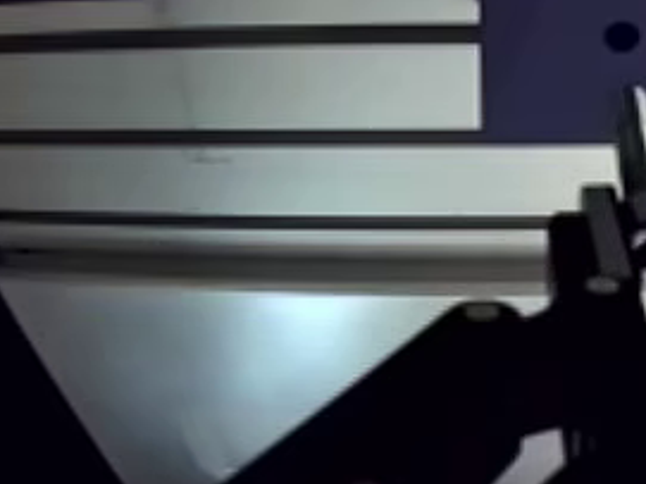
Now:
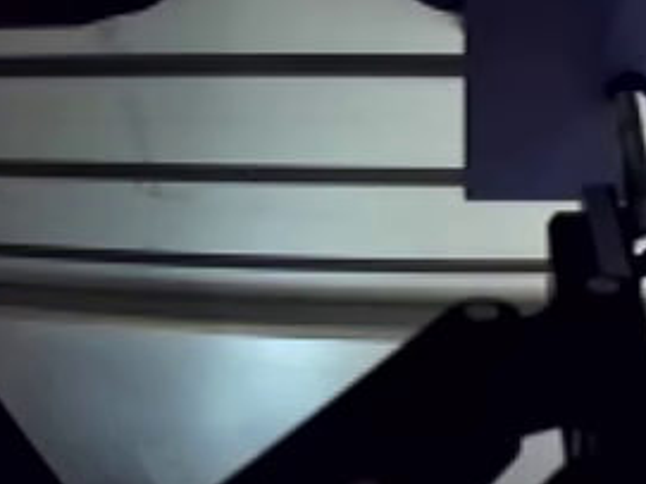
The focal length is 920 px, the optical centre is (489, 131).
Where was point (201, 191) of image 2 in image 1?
[243, 156]
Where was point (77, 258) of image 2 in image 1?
[124, 224]
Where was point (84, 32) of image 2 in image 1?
[142, 4]
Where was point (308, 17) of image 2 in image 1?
out of view
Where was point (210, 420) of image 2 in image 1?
[247, 382]
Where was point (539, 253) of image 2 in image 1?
[551, 210]
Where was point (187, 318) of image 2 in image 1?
[226, 278]
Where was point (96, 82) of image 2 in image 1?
[148, 54]
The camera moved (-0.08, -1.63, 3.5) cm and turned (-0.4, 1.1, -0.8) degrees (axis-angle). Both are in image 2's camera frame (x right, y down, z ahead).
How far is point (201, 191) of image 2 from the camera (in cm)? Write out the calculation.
Match in image 1: (243, 156)
Lens distortion: too large to triangulate
Depth by eye ≈ 32.8 cm
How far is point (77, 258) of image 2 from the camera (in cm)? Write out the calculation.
Match in image 1: (124, 224)
Lens distortion: too large to triangulate
Depth by eye ≈ 35.7 cm
